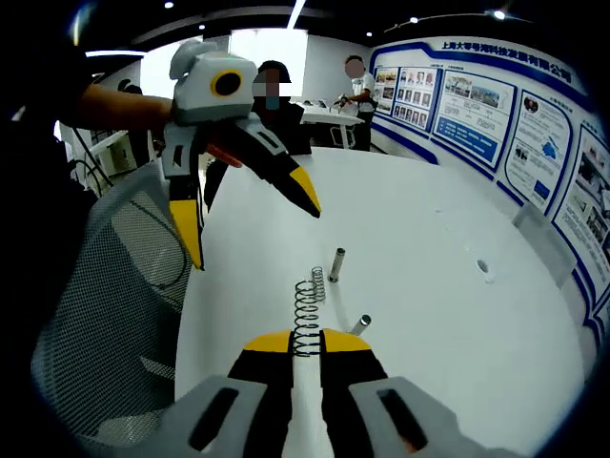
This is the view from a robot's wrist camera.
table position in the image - column 429, row 287
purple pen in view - N
